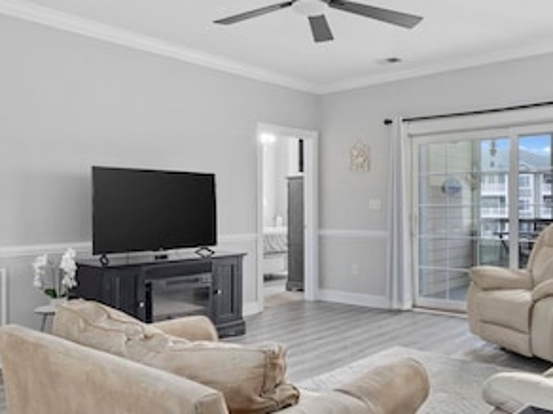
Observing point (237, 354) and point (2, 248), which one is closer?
point (237, 354)

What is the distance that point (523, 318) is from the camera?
3.96 m

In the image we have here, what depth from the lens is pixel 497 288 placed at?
4452 mm

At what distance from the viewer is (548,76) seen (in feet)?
17.3

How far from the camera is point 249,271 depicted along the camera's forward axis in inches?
247

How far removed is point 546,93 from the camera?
5268 mm

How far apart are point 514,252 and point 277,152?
16.6 ft

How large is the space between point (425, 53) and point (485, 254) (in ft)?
7.18

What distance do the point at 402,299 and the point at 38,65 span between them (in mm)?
4294

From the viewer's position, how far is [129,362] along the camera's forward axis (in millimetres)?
1604

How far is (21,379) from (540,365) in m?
3.51

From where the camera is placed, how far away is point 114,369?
1545 mm

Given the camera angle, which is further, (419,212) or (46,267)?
(419,212)

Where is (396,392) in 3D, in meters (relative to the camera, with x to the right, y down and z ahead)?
(0.39, 0.59, 1.77)

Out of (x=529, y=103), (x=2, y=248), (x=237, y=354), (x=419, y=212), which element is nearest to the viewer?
(x=237, y=354)

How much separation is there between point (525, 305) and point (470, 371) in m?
0.63

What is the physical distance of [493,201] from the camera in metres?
5.74

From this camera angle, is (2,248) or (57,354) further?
(2,248)

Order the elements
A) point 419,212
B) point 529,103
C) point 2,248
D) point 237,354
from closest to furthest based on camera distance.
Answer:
point 237,354
point 2,248
point 529,103
point 419,212

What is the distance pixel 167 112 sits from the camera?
556cm

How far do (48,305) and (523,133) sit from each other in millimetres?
4593

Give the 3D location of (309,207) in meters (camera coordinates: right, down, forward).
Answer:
(0.45, 0.00, 7.24)

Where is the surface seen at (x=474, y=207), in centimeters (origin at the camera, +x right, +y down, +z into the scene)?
(214, 0, 592)
